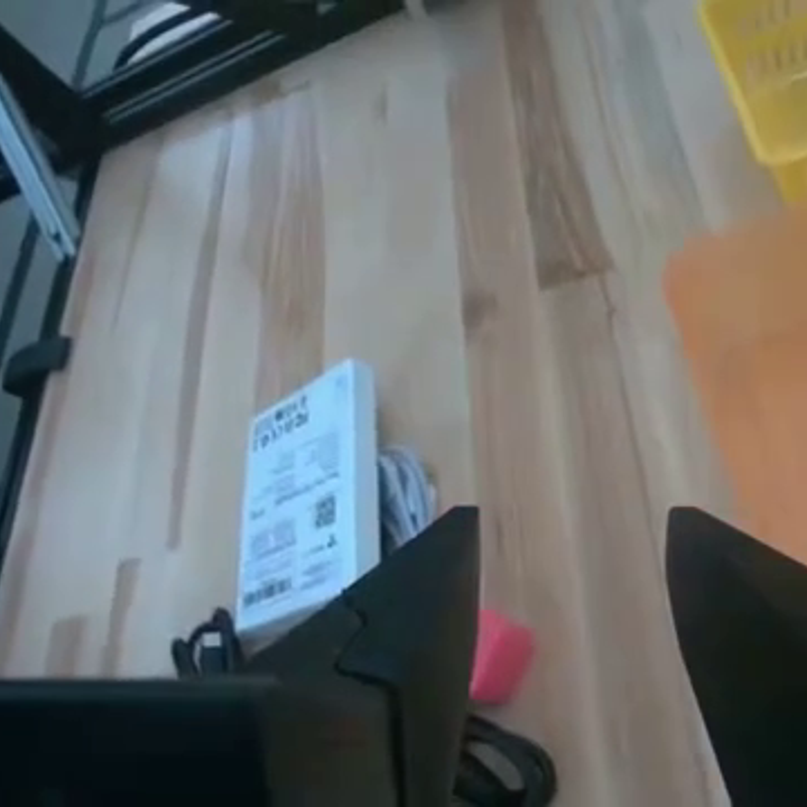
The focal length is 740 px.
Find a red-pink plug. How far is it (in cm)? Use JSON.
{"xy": [507, 639], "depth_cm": 27.5}
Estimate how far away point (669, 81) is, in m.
0.401
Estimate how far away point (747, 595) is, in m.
0.079
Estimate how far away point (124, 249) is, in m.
0.539
